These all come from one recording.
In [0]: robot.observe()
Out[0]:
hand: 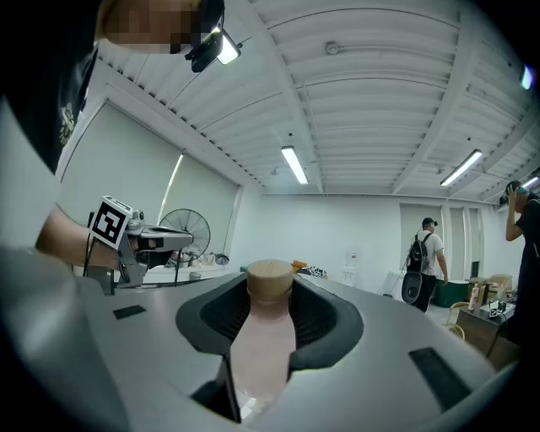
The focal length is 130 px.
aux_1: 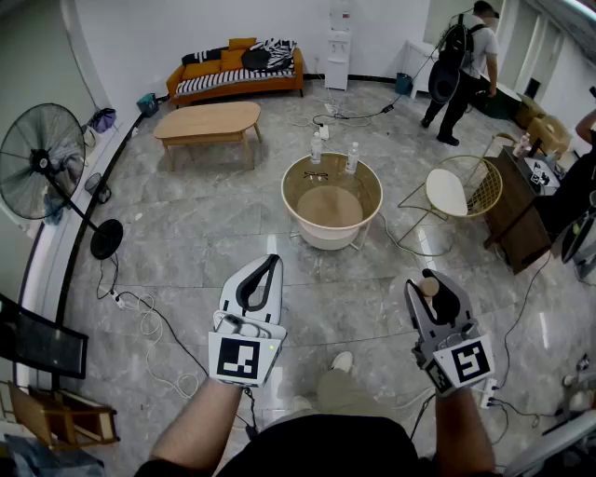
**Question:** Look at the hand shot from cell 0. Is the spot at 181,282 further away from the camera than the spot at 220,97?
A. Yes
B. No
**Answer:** A.

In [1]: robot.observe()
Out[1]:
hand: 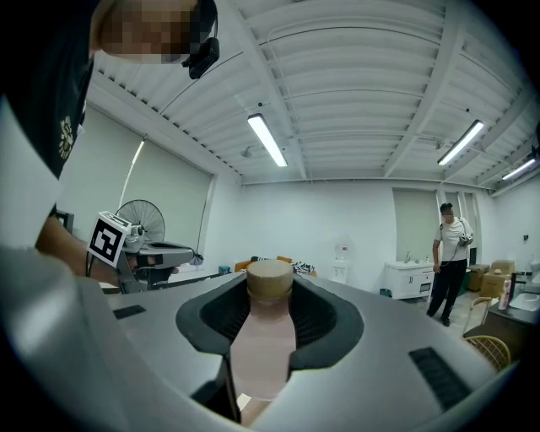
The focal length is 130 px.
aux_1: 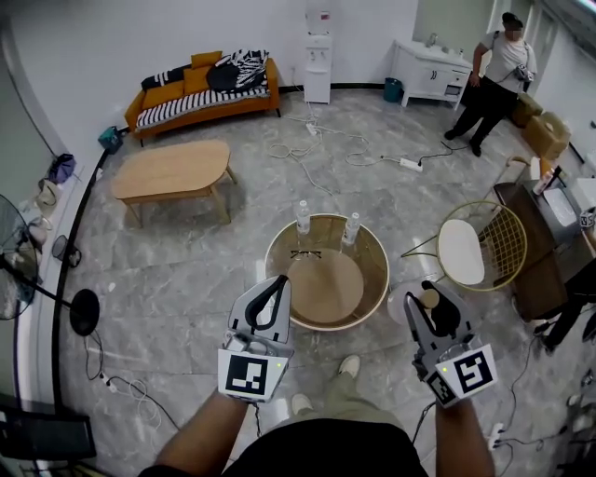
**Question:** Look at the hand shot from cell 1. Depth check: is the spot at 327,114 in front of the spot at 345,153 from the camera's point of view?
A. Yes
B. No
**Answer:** A.

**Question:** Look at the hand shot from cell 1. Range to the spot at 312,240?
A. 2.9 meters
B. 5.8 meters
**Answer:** A.

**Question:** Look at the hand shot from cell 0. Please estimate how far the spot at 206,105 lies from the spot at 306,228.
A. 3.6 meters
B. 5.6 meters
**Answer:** A.

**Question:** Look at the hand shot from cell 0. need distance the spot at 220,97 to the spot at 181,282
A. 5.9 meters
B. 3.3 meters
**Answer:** B.

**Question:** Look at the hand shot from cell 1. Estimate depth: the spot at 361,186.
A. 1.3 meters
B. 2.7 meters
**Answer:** B.

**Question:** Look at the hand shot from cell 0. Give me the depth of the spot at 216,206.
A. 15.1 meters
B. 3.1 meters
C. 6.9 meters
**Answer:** B.

